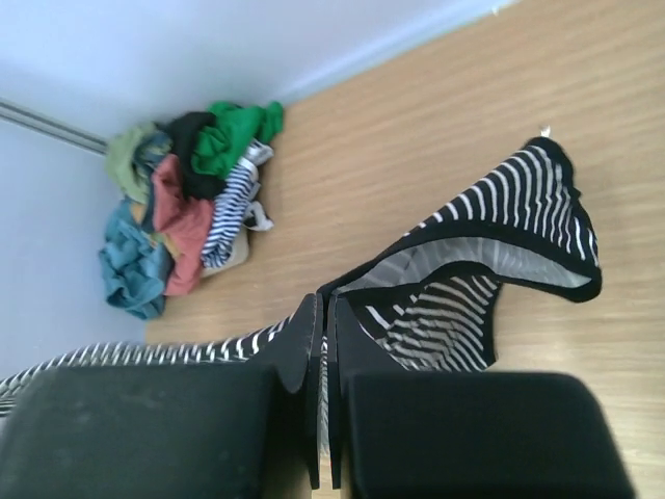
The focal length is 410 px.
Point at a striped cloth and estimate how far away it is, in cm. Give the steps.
Location: (234, 207)
Endpoints: (215, 200), (263, 212)
Apparent size = √((263 − 215)² + (212 − 200)²) = 49 px
Actual size ≈ 7.9 cm
Distance from the camera = focal length × actual size / apparent size = 410 × 7.9 / 49 = 66.1 cm
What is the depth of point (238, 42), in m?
0.61
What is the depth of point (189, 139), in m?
0.64
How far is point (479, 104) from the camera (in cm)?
52.0
